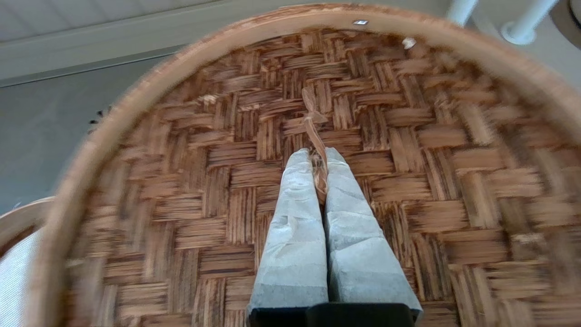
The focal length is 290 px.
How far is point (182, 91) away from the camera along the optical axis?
176mm

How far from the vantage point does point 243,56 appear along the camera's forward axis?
0.18 m

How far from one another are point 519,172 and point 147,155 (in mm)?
184

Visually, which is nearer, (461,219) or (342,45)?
(461,219)

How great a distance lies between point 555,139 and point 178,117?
0.19m

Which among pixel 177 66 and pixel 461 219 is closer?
pixel 461 219

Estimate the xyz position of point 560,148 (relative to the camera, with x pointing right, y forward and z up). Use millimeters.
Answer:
(123, 133, 8)

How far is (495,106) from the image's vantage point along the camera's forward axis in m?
0.15

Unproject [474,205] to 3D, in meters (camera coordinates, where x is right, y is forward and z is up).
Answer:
(0.080, 0.129, -0.018)

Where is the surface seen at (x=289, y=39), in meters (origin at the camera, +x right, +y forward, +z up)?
(-0.002, 0.183, 0.079)

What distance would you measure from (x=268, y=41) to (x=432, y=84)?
0.10 meters

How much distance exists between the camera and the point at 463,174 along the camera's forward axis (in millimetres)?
133

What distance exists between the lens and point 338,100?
157 mm

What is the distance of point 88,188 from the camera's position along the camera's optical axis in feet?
0.50

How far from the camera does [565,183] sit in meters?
0.13

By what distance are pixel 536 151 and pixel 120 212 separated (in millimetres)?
201

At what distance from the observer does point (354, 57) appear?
6.67 inches

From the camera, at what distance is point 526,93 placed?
0.486 ft

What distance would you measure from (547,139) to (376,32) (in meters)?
0.10

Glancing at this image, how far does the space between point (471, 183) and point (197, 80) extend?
159 millimetres
